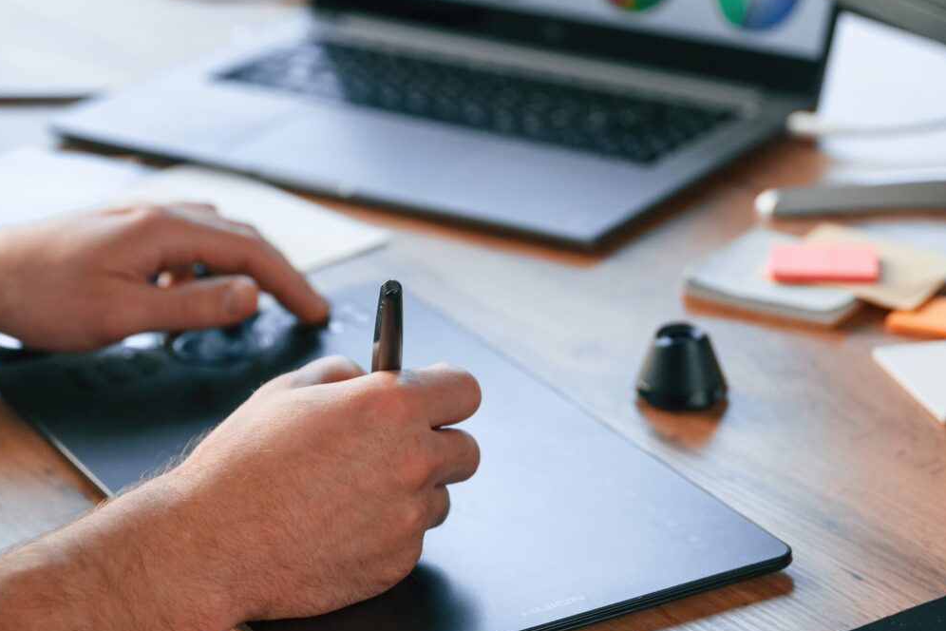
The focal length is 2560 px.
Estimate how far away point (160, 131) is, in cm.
128.6
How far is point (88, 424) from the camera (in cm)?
101.9
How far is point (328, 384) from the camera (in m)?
0.96
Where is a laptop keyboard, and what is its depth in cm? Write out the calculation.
Position in the image: (486, 101)
Endpoints: (220, 75), (734, 119)
Span in pixels = √((734 - 220)² + (119 - 75)²) = 516 px
Real span ≈ 26.5 cm
Distance = focal length × real span / span in pixels = 2560 × 26.5 / 516 = 131.5 cm
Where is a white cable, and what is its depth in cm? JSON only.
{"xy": [909, 128], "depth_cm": 130.8}
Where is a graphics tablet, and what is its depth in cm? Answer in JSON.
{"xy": [497, 535], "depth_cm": 94.7}
